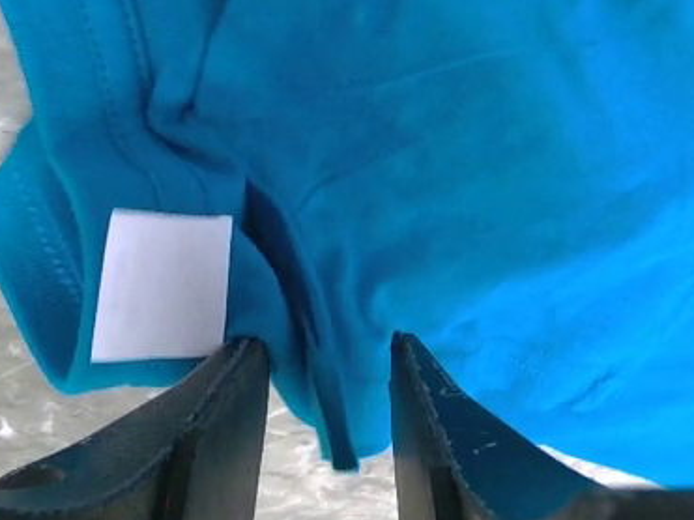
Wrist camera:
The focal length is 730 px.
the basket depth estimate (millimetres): No basket in view
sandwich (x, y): Not found
